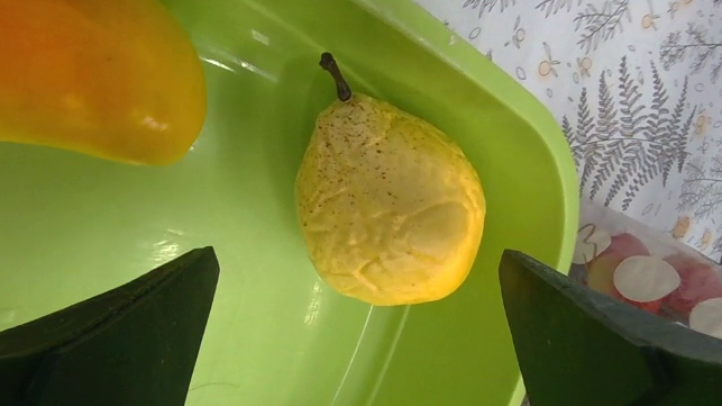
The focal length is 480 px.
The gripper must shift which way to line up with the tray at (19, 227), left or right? left
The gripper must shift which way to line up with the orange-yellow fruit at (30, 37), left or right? left
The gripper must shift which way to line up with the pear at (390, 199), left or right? right
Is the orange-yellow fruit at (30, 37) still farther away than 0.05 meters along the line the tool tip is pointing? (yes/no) no
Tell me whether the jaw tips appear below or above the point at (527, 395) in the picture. above
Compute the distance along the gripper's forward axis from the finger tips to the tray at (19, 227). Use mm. 16 millimeters
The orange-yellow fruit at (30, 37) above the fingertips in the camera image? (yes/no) yes
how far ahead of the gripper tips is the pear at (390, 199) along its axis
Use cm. 1.8 centimeters
